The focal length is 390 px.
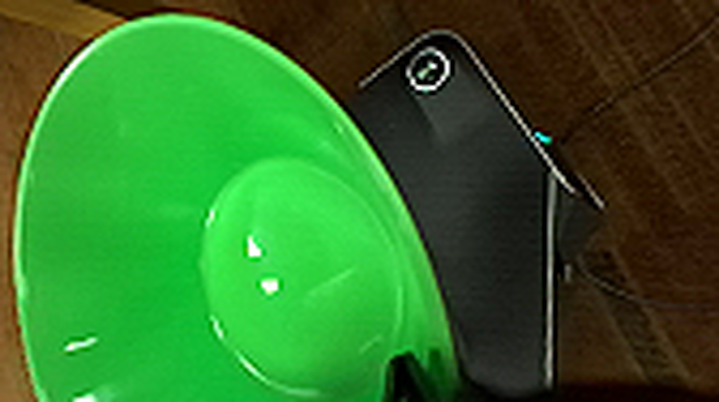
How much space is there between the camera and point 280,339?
0.554 feet

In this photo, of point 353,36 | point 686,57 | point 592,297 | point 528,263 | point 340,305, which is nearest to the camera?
point 340,305

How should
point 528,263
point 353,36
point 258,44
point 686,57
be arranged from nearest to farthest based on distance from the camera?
point 258,44, point 528,263, point 686,57, point 353,36

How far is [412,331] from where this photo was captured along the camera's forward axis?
5.06 inches

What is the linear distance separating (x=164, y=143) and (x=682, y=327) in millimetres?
808

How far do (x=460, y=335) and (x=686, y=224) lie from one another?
1.485ft

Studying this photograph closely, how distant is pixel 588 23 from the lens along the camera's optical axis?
2.166ft

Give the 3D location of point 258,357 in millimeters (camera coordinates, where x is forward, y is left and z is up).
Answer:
(174, 45, -70)

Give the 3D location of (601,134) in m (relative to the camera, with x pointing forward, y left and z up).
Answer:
(0.666, -0.418, 0.115)

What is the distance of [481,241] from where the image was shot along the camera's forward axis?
0.457 meters

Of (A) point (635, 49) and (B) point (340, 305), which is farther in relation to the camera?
(A) point (635, 49)

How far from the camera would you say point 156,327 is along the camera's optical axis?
172 mm

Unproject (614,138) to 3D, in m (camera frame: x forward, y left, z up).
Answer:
(0.658, -0.435, 0.106)

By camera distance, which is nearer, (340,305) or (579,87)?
(340,305)

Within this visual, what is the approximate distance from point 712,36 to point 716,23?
0.019m

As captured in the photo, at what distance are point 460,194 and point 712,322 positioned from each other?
50.4 cm

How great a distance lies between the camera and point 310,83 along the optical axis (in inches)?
4.31

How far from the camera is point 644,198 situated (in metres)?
0.646

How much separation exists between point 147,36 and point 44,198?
8.1cm

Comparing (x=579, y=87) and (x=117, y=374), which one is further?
(x=579, y=87)

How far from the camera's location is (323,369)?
15.9cm

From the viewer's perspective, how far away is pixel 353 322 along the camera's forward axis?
155 millimetres

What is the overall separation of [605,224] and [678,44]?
0.305 meters
